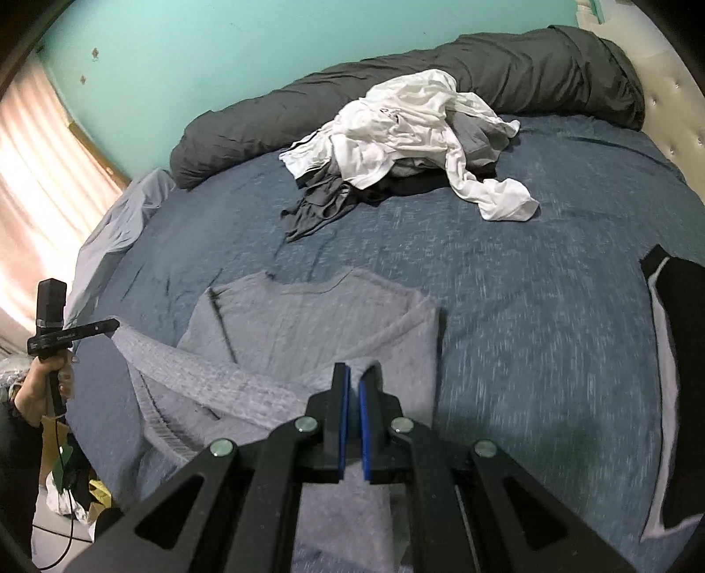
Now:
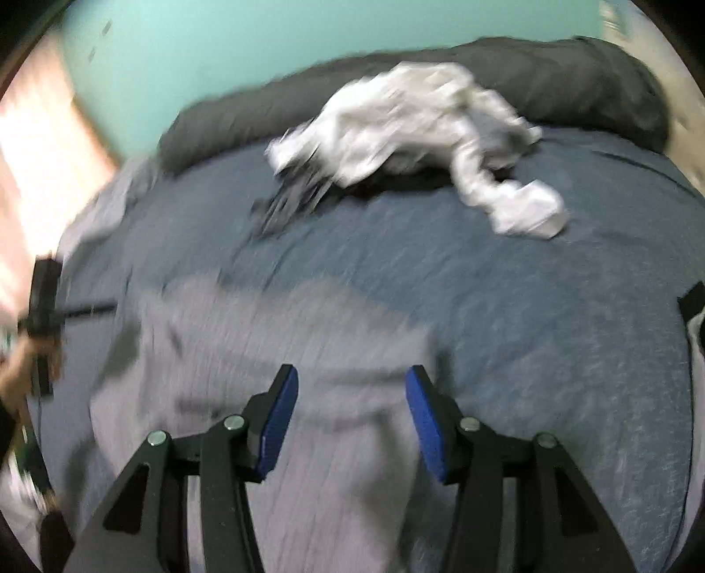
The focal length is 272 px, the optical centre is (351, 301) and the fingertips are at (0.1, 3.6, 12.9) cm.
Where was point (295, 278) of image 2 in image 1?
[332, 268]
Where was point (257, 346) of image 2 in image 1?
[309, 322]
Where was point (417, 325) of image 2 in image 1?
[427, 293]
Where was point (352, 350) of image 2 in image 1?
[382, 315]
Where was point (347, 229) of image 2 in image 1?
[367, 225]
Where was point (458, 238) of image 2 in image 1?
[454, 226]
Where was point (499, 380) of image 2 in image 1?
[488, 326]
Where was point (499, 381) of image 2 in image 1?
[488, 327]
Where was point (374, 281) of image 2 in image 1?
[393, 264]
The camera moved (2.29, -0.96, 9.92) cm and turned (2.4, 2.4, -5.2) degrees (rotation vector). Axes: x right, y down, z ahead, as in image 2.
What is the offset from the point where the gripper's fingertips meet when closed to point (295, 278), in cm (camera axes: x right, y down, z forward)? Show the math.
In image 1: (332, 268)
Lens distortion: small
Corrected for the turn = (332, 268) rotated by (-2.4, -2.4, 5.2) degrees = (323, 277)
Disparity in x = 323 - 295 = 28 px
Pixels from centre = 323 - 351 = -28 px
Depth = (focal length * move right - pixels from centre * move ahead) / disparity = (272 * 2.29 - (-28) * 9.92) / 28 = (622.88 - (-277.76)) / 28 = 900.64 / 28 = 32.2 cm
Right of the camera = (x - centre x) * depth / focal length = (295 - 351) * 32.2 / 272 = -6.6 cm
Down from the camera = (y - centre y) * depth / focal length = (278 - 301) * 32.2 / 272 = -2.7 cm
Offset = (right, down, depth) - fingertips = (-6.6, -2.7, 32.2) - (0.1, 3.6, 12.9) = (-6.7, -6.3, 19.3) cm
Between the fingers? no
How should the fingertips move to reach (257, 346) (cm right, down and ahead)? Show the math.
In image 1: (309, 322)
Lens distortion: too large to triangulate
Depth by eye ≈ 25.7 cm
Right of the camera ≈ -9.4 cm
Down from the camera ≈ 4.5 cm
Offset = (right, down, depth) - fingertips = (-9.4, 4.5, 25.7) - (0.1, 3.6, 12.9) = (-9.5, 0.9, 12.8) cm
Between the fingers? no
